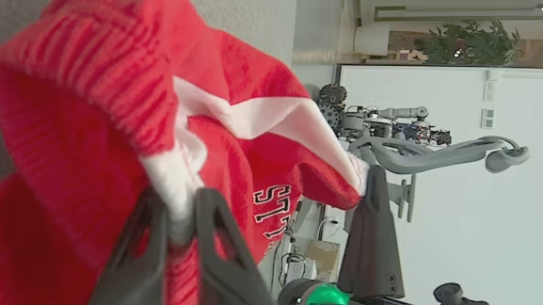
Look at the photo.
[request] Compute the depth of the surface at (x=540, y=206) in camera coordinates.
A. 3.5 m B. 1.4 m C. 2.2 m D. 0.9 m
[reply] A
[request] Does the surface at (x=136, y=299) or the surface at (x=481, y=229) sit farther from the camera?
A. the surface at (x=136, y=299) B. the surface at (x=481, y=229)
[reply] B
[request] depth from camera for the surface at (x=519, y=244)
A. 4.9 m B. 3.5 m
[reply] B
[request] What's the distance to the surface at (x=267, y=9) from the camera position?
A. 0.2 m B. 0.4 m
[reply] B
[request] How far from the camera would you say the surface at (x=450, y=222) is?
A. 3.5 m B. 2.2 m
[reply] A
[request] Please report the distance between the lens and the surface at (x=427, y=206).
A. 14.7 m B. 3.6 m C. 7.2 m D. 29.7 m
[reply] B
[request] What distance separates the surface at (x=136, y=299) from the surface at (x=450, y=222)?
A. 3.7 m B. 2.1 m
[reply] A
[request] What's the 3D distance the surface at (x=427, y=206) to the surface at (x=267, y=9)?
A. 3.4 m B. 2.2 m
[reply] A
